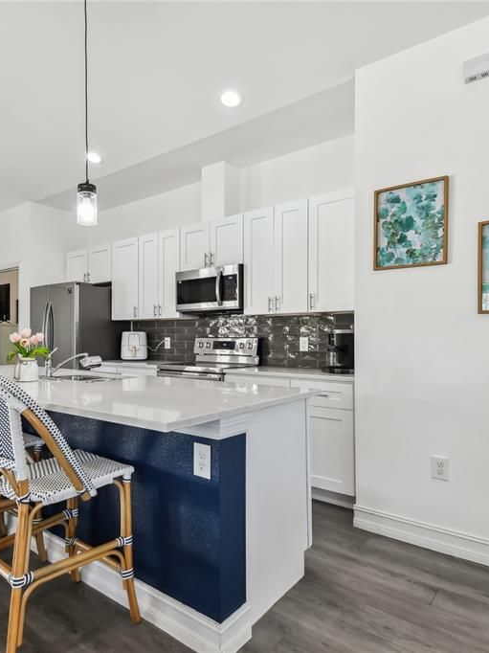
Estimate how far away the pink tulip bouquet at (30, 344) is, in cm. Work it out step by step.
Endpoints: (9, 353), (50, 353)
Physical size ≈ 23.9 cm
Apparent size = 50 − 9 = 41 px
Focal length ≈ 460 px
Depth = focal length × physical size / apparent size = 460 × 23.9 / 41 = 268.1 cm
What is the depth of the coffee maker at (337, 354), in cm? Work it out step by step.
Endpoints: (339, 329), (339, 373)
Physical size ≈ 32.4 cm
Apparent size = 373 − 329 = 44 px
Depth = focal length × physical size / apparent size = 460 × 32.4 / 44 = 338.7 cm
